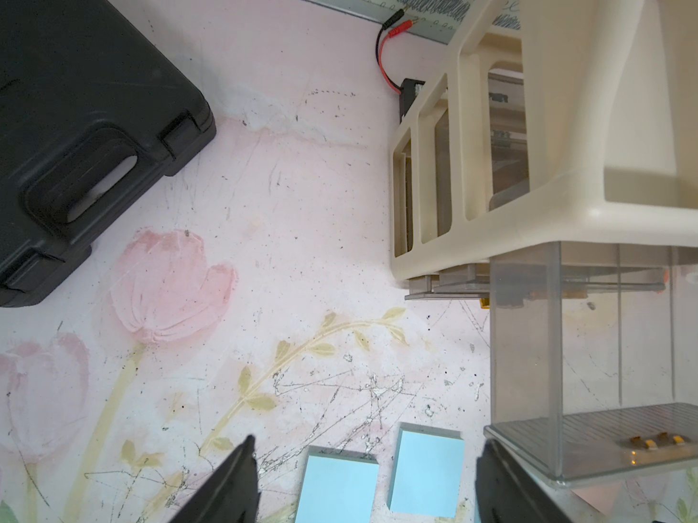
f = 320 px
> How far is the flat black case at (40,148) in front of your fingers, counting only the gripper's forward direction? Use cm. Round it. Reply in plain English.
Along where the gripper points, the separation between its tips and the flat black case at (40,148) is 20 centimeters.
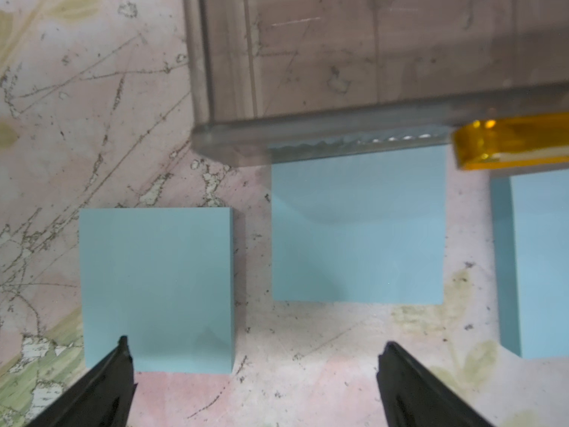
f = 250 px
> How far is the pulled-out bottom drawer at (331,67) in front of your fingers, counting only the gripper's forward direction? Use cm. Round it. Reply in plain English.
Along where the gripper points, the separation between its tips and the pulled-out bottom drawer at (331,67) is 8 centimeters.
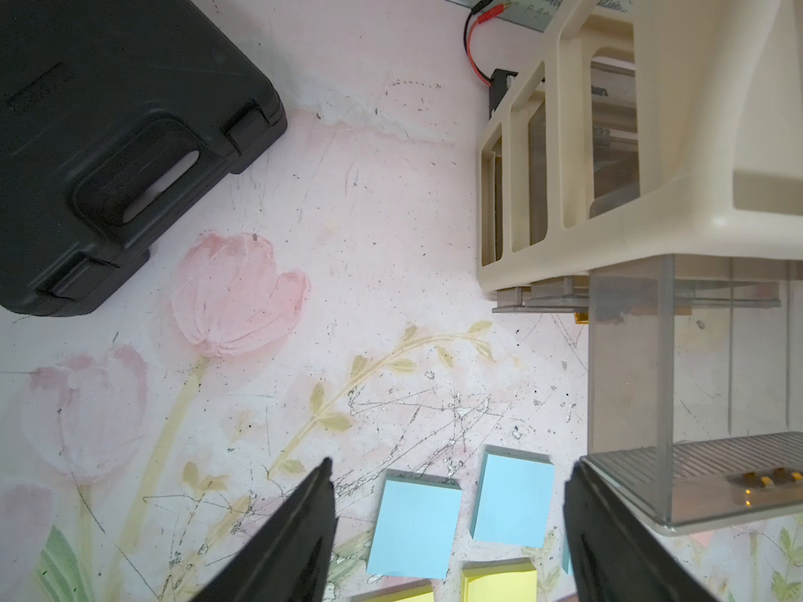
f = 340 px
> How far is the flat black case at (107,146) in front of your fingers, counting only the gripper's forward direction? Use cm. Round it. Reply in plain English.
Along where the gripper points, the separation between its tips and the flat black case at (107,146) is 19 centimeters.
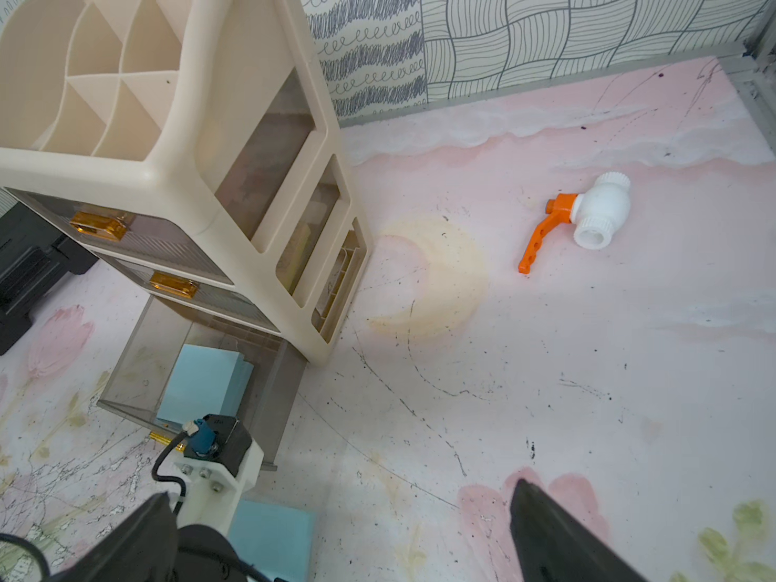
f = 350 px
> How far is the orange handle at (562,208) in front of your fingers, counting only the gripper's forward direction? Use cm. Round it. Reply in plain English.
Along where the gripper points, the separation between its tips and the orange handle at (562,208) is 30 centimeters.
